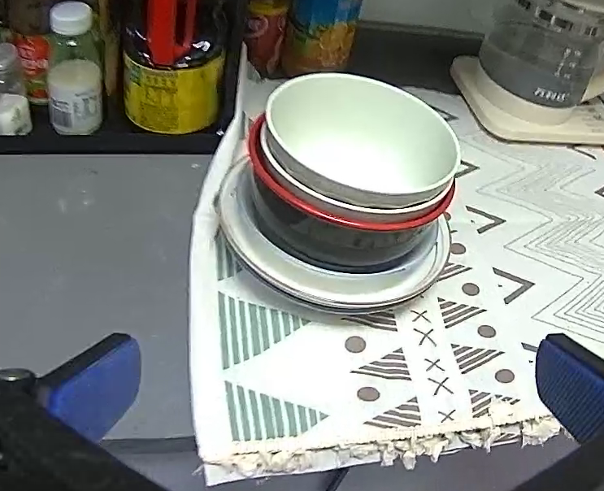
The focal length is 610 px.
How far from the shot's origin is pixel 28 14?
501mm

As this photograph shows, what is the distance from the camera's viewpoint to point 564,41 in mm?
605

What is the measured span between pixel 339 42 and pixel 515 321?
1.202 feet

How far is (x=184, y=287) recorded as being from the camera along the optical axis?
1.603 ft

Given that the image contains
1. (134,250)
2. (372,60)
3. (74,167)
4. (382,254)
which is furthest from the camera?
(372,60)

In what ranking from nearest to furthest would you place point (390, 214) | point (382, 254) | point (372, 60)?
point (390, 214) < point (382, 254) < point (372, 60)

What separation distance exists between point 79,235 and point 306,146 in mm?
212

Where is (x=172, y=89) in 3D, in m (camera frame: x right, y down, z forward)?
(-0.119, -0.140, 0.533)

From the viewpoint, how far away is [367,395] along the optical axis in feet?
1.445

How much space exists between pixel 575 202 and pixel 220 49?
1.381ft

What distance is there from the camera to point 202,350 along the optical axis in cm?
44.7

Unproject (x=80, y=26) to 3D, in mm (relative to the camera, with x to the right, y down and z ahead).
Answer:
(-201, -192, 493)

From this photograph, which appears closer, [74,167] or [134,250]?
[134,250]

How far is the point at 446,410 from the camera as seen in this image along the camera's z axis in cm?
44.3

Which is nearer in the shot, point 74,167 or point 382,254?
point 382,254

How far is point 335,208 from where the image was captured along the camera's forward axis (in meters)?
0.401

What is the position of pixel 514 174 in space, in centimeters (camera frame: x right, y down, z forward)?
(23.8, -7.8, 65.0)

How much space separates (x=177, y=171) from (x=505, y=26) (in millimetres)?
408

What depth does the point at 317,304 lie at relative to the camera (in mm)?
453

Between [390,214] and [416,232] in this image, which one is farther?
[416,232]

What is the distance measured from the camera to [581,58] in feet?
2.033

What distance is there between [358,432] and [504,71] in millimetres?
465

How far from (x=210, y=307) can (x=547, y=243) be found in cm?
34.4
